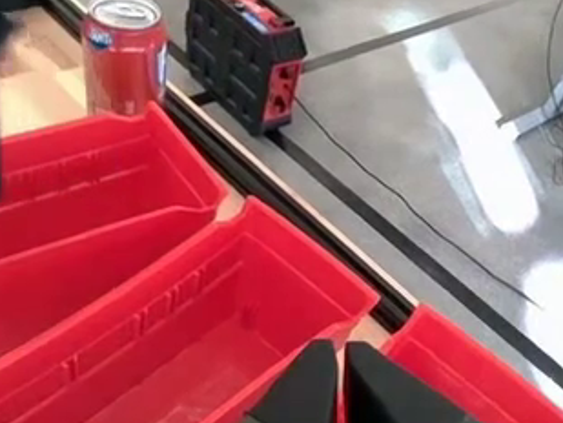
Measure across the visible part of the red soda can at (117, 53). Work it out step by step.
Actual span: about 6.2 cm
Opposite edges: (84, 53), (166, 53)
Span in the image = 166 - 84 = 82 px
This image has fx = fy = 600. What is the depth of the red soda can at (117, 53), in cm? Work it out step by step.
Depth = focal length * actual span / span in the image = 600 * 6.2 / 82 = 45.4 cm
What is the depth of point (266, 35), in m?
1.91
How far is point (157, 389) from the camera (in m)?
0.37
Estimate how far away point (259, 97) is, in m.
2.04
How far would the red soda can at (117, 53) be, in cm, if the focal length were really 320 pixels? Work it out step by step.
Depth = focal length * actual span / span in the image = 320 * 6.2 / 82 = 24.2 cm
